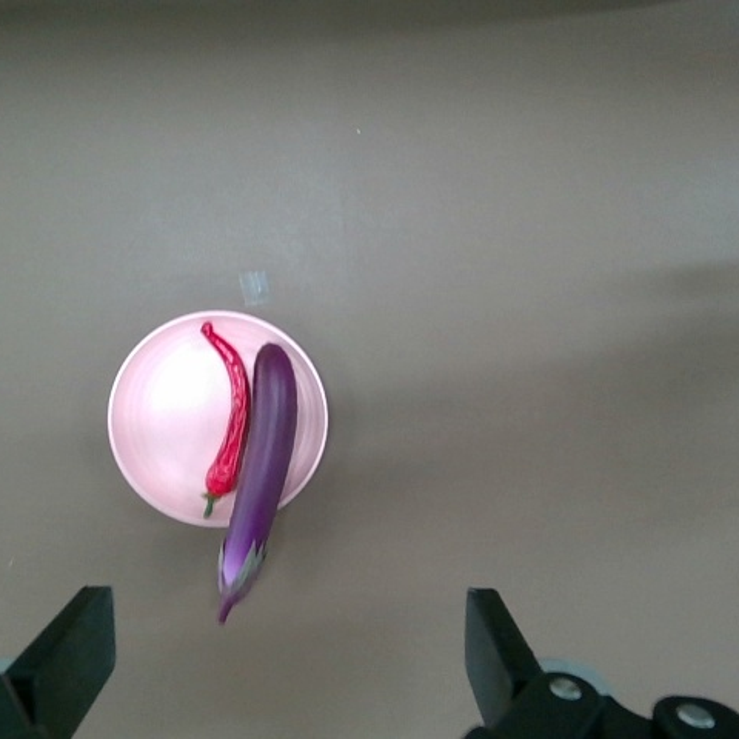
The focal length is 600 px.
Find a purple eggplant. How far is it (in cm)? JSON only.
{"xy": [274, 385], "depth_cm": 51.7}
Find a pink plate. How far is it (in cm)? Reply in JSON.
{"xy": [173, 396], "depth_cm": 55.6}
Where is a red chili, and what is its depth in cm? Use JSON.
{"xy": [224, 473], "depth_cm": 54.6}
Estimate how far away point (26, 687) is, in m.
0.113
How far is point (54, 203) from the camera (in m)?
0.538
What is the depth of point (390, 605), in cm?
60.2
